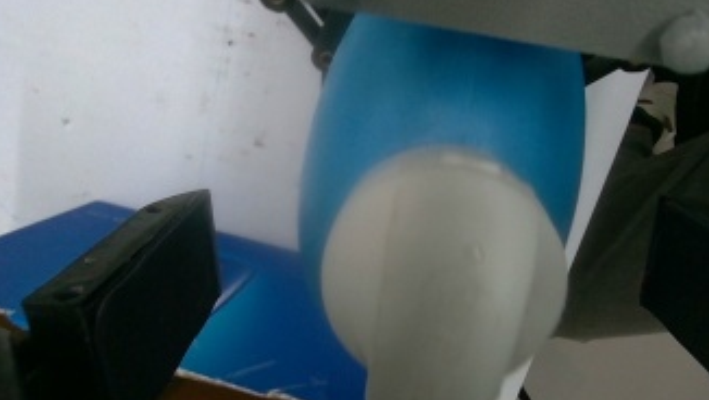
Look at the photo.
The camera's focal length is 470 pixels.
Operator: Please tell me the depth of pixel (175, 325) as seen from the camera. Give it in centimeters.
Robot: 8.5
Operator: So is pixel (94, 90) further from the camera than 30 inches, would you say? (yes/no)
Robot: no
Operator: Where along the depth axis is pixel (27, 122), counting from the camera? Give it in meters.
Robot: 0.386
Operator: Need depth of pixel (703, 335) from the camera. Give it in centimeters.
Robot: 7.9
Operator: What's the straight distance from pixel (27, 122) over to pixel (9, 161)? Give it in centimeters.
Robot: 3.9
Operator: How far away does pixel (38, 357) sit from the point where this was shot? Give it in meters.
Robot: 0.064
